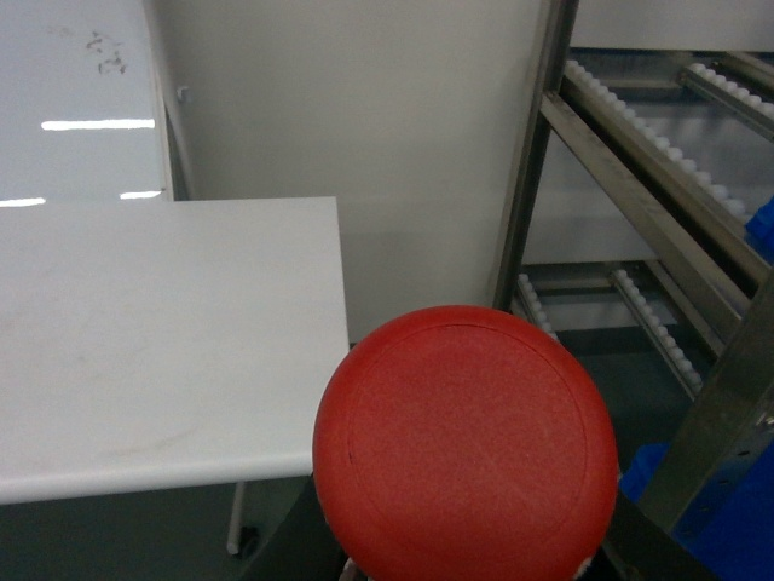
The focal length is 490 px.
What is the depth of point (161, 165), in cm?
75.0
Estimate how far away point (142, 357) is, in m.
0.471
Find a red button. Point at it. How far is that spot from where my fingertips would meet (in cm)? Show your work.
Where the fingertips would meet: at (439, 413), depth ≈ 10.0 cm
Red button: at (466, 465), depth ≈ 6.0 cm
Ahead = object depth - fingertip depth = 6.0 - 10.0 = -4.0 cm
Right of the fingertips ≈ 0.0 cm
Down from the fingertips ≈ -0.3 cm
Straight-line distance = sqrt(ahead^2 + right^2 + down^2) = sqrt((-4.0)^2 + 0.0^2 + (-0.3)^2) = 4.0 cm
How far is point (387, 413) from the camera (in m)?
0.062
